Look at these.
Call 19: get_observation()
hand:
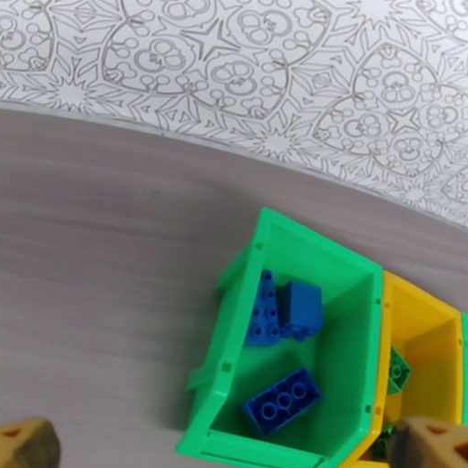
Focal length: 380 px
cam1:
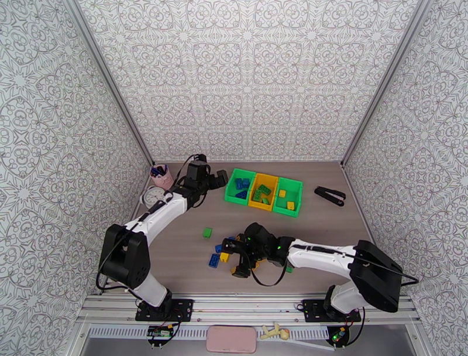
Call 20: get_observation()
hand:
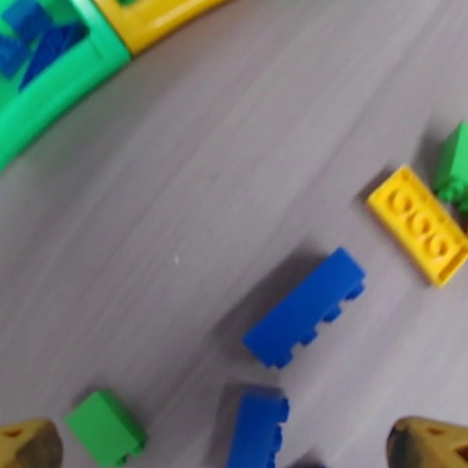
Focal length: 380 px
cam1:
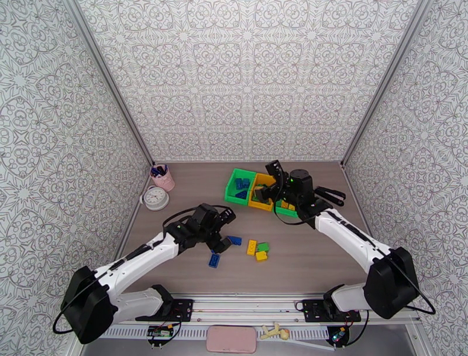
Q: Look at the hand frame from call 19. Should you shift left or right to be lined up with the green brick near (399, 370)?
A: Right.
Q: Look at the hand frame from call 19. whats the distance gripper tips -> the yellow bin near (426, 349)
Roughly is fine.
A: 34 cm.
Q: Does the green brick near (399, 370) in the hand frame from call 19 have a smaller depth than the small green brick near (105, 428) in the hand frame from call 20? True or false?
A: False.
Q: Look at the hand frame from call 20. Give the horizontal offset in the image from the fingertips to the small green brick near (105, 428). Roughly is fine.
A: 6 cm to the left.
